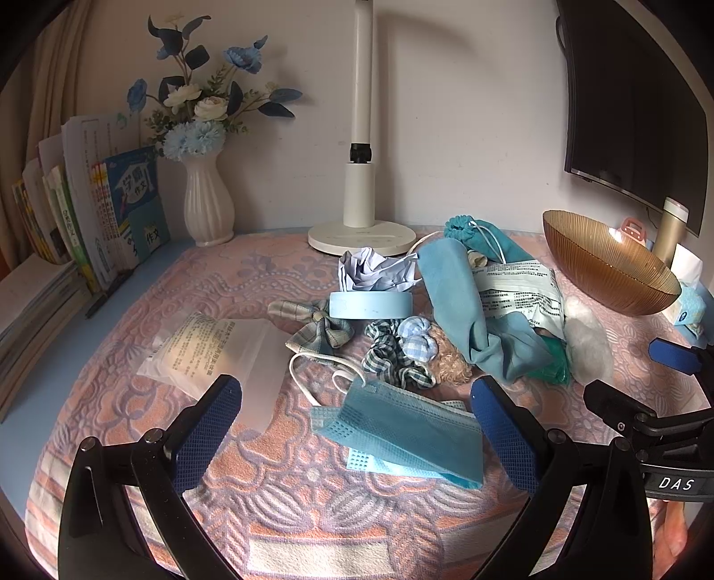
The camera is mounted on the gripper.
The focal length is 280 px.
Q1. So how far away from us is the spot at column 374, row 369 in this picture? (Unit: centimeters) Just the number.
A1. 18.0

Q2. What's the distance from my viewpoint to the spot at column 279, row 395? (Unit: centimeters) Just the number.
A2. 18.1

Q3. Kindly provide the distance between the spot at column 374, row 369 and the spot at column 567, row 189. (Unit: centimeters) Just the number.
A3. 61.7

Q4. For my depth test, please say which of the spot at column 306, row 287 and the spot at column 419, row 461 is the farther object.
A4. spot at column 306, row 287

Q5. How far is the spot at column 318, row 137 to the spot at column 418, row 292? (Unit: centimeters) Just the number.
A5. 32.3

